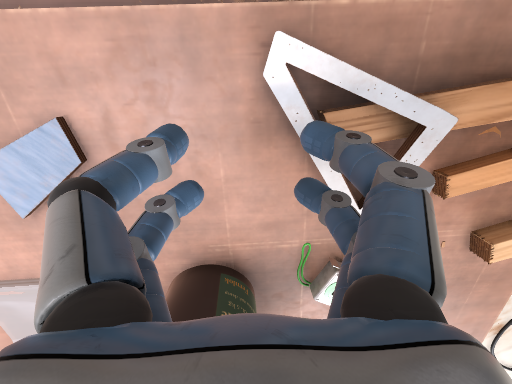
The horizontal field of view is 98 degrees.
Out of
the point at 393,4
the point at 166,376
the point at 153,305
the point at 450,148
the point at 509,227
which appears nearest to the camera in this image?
the point at 166,376

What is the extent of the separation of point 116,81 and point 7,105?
0.436ft

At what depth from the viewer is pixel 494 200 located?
13.62 inches

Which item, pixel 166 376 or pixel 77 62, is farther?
pixel 77 62

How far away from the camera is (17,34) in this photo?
0.232 meters

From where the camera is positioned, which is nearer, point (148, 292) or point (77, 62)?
point (148, 292)

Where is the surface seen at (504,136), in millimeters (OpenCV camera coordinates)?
(339, -76, 303)

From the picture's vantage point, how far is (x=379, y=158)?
0.085 m

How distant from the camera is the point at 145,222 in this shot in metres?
0.111

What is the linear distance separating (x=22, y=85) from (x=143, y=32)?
0.503 feet

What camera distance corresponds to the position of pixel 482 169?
0.294 metres

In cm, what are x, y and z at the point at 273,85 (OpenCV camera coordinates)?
(1.9, -11.8, 24.6)

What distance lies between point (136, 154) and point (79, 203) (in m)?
0.033

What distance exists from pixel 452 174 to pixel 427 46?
0.537 feet

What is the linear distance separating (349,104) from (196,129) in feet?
0.636

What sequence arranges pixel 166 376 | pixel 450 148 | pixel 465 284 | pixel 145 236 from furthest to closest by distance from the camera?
1. pixel 465 284
2. pixel 450 148
3. pixel 145 236
4. pixel 166 376

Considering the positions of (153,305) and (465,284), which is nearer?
(153,305)

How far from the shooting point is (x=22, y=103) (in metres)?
0.259

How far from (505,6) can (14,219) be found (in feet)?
2.199

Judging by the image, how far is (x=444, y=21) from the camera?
0.804 ft

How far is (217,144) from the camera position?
289 millimetres

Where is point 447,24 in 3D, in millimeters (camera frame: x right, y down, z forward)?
(212, -186, 246)

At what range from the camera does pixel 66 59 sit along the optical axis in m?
0.243
